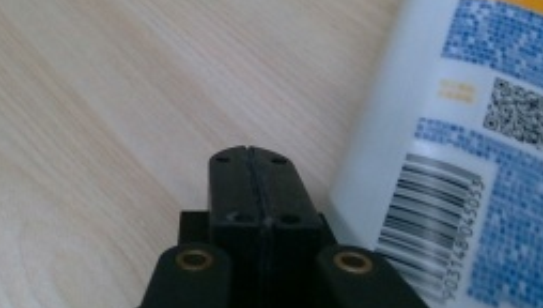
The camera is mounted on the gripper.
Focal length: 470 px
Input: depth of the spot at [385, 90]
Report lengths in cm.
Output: 12.5 centimetres
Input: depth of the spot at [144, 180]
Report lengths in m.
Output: 0.132 metres
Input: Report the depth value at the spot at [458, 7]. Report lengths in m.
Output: 0.123 metres
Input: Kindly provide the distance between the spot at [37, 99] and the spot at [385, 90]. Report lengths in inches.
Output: 4.2 inches
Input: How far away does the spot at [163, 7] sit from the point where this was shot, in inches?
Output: 6.2 inches
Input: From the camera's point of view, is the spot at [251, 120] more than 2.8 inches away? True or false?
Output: True
